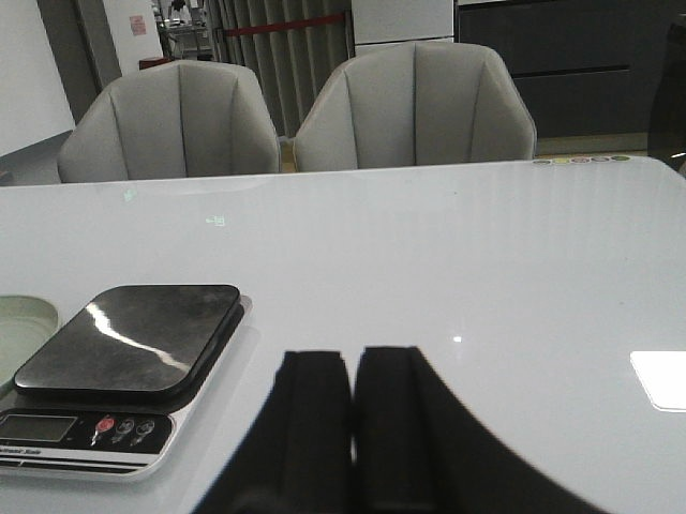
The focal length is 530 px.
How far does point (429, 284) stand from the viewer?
51.2 centimetres

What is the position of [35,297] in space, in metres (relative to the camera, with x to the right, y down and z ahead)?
(-0.292, 0.051, 0.512)

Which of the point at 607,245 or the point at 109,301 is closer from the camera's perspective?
the point at 109,301

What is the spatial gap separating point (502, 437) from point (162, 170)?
3.439 feet

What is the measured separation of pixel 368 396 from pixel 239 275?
47.7cm

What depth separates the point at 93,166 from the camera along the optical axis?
3.741ft

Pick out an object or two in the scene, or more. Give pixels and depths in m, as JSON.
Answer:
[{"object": "scale", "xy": [129, 342], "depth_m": 0.408}]

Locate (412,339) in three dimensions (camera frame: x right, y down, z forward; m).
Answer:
(0.060, 0.078, 0.433)

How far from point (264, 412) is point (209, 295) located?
0.37 meters

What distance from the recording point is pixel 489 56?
1041mm

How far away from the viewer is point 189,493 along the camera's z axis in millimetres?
318

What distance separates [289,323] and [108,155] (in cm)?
86.8

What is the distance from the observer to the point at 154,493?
32.1cm

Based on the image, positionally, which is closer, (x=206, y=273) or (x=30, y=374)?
(x=30, y=374)

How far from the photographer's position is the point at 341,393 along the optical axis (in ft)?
0.35

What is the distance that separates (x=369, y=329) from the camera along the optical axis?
0.45 m

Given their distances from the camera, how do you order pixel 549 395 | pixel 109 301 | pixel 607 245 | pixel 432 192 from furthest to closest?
pixel 432 192
pixel 607 245
pixel 109 301
pixel 549 395

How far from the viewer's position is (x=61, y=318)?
1.536 ft
